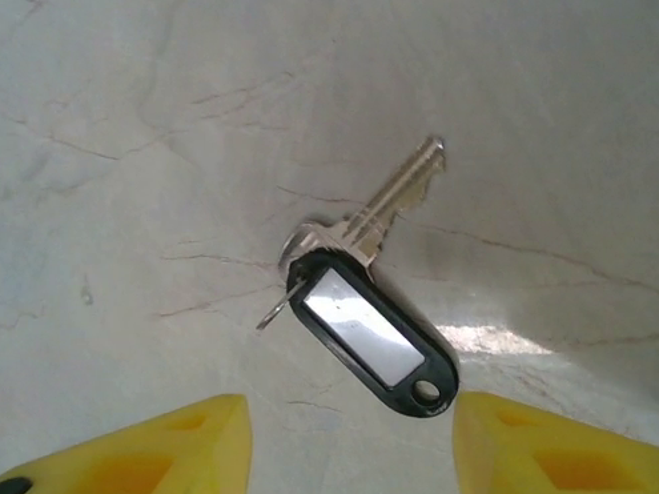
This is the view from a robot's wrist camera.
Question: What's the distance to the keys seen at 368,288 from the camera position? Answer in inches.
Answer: Roughly 4.7 in.

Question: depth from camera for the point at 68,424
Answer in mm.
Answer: Roughly 213 mm.

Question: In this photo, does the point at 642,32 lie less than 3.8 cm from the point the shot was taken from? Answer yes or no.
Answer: No.

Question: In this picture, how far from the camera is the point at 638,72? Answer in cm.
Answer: Roughly 8.3 cm.

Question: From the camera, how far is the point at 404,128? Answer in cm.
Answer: Roughly 10.7 cm.

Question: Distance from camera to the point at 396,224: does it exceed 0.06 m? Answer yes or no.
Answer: Yes.

